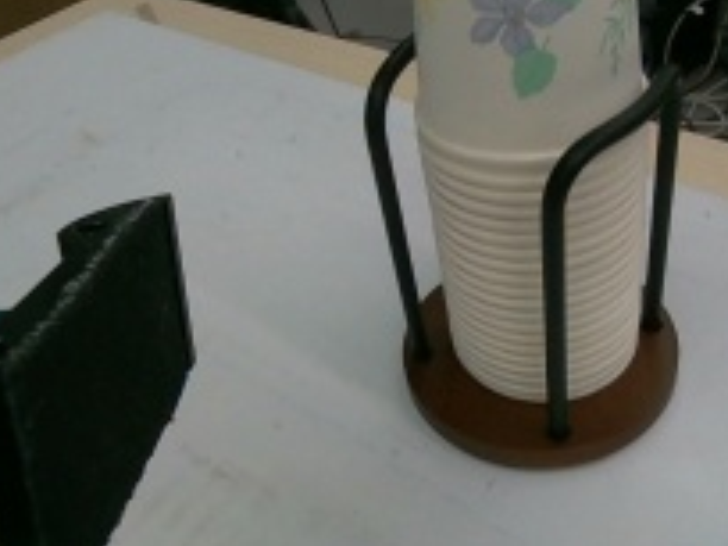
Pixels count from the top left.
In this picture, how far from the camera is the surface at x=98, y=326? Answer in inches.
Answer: The distance between the lens and the surface at x=98, y=326 is 3.4 in.
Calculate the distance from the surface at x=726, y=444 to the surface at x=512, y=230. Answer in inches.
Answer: distance from the surface at x=726, y=444 to the surface at x=512, y=230 is roughly 4.5 in
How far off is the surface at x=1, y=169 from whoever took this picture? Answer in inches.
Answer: The camera sees the surface at x=1, y=169 at a depth of 19.3 in.
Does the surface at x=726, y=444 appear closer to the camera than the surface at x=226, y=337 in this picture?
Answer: yes
